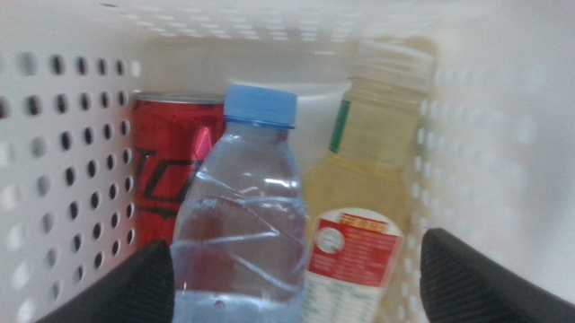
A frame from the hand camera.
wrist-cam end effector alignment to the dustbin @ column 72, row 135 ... 107 millimetres left, 14 millimetres up
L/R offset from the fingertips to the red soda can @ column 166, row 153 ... 72 millimetres left
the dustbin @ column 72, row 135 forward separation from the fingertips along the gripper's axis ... 87 millimetres
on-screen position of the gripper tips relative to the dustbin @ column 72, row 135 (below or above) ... below
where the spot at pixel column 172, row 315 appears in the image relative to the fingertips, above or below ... below
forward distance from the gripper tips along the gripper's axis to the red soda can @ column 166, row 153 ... 116 millimetres
